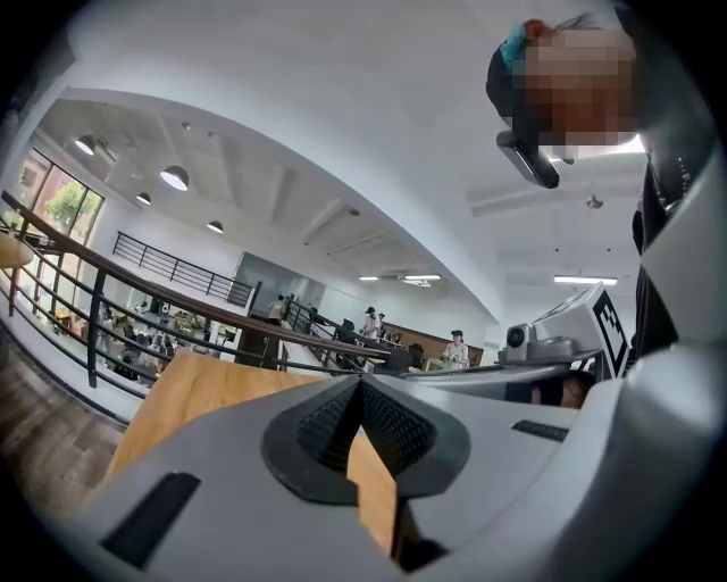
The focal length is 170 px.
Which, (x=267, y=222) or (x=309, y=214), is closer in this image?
(x=309, y=214)

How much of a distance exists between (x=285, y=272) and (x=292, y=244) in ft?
3.446

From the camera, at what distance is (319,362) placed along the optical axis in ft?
10.703

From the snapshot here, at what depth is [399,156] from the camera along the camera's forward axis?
58.88 inches

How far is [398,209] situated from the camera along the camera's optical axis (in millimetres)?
1453

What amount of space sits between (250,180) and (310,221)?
2021 mm

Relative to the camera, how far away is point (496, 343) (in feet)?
11.417

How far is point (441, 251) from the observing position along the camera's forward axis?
1844mm

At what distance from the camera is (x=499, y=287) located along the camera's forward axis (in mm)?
3291

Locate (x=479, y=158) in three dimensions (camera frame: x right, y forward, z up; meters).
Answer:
(1.465, 1.560, 1.668)

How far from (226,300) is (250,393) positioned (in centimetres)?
591.8

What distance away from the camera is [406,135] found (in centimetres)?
150.3

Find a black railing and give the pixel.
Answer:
(103, 285)

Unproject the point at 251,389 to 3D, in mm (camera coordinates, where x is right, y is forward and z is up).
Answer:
(-488, 628, -429)

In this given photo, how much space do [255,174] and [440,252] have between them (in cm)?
439.5

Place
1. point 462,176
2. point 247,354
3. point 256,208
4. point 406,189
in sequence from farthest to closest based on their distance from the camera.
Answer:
point 256,208, point 462,176, point 406,189, point 247,354

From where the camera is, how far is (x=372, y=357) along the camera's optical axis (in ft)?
4.684

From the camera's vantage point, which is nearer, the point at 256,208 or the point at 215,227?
the point at 215,227
